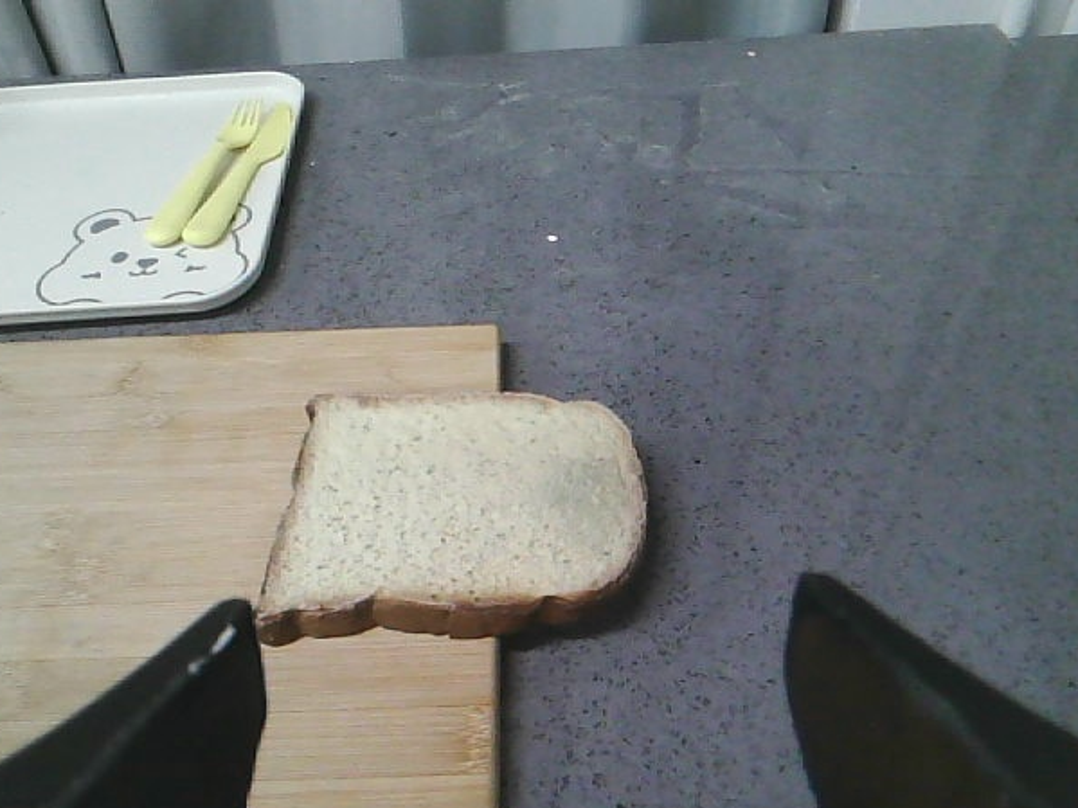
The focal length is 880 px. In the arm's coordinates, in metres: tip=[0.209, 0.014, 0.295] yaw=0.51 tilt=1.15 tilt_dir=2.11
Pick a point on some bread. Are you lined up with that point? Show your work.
Bread: pixel (467, 513)
Going straight down, the gripper lands: below the picture
Offset right in the picture ≈ -0.034 m
Offset up in the picture ≈ 0.148 m
Picture right, in the arm's axes = (cos(yaw), sin(yaw)) = (cos(0.51), sin(0.51)) = (0.873, 0.488)
Picture up, in the arm's axes = (-sin(yaw), cos(yaw)) = (-0.488, 0.873)
Move = offset right × picture right + offset up × picture up = -0.034 × (0.873, 0.488) + 0.148 × (-0.488, 0.873) = (-0.102, 0.113) m
Target = tip + move = (0.209, 0.014) + (-0.102, 0.113) = (0.107, 0.127) m
Distance to move = √((-0.102)² + 0.113²) = 0.152 m
Lined up (within 0.02 m)? 0.152 ≥ 0.02, so no
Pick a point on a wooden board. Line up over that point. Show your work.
Wooden board: pixel (117, 468)
Going straight down, the gripper lands: below the picture
Offset right in the picture ≈ -0.185 m
Offset up in the picture ≈ 0.192 m
Picture right, in the arm's axes = (cos(yaw), sin(yaw)) = (cos(0.51), sin(0.51)) = (0.873, 0.488)
Picture up, in the arm's axes = (-sin(yaw), cos(yaw)) = (-0.488, 0.873)
Move = offset right × picture right + offset up × picture up = -0.185 × (0.873, 0.488) + 0.192 × (-0.488, 0.873) = (-0.255, 0.077) m
Target = tip + move = (0.209, 0.014) + (-0.255, 0.077) = (-0.046, 0.091) m
Distance to move = √((-0.255)² + 0.077²) = 0.266 m
Lined up before moving (within 0.02 m)? 0.266 ≥ 0.02, so no
